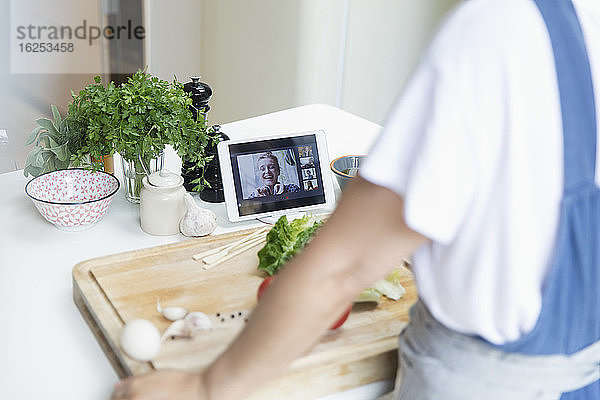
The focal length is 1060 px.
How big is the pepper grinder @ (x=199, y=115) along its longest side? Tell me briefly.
My estimate is 0.24 m.
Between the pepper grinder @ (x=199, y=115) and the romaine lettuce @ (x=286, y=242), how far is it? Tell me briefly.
Looks like 0.38 m.
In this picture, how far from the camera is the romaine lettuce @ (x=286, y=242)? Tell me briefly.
Somewhere near 2.01 m.
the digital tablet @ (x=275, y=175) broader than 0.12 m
yep
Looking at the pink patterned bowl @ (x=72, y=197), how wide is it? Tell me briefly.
That'd be about 0.18 m.
